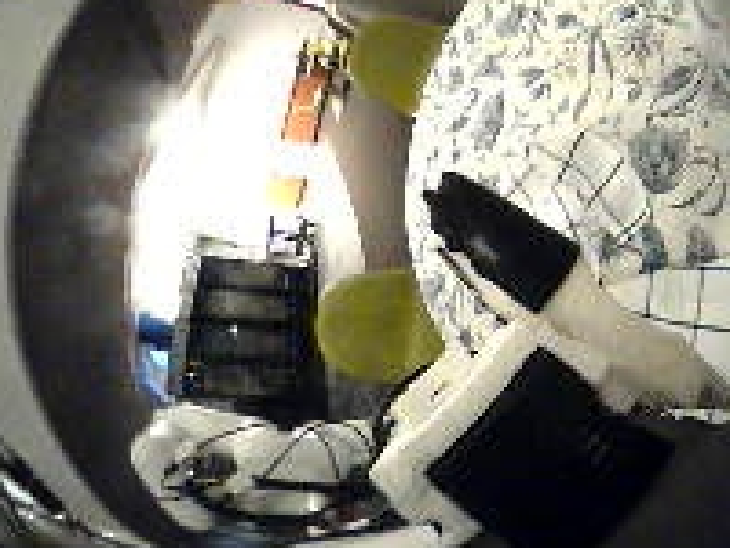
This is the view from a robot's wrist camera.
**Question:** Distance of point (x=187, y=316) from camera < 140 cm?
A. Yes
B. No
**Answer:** B

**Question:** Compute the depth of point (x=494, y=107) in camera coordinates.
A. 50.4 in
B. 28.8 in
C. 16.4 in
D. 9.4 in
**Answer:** C

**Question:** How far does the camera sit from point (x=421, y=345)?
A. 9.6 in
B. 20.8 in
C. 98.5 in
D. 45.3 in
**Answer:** D

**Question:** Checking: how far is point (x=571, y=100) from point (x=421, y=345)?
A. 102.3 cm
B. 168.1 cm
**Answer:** A

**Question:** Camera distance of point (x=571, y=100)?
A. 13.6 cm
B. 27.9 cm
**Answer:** B

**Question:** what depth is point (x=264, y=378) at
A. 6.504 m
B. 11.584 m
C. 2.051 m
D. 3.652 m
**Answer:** D

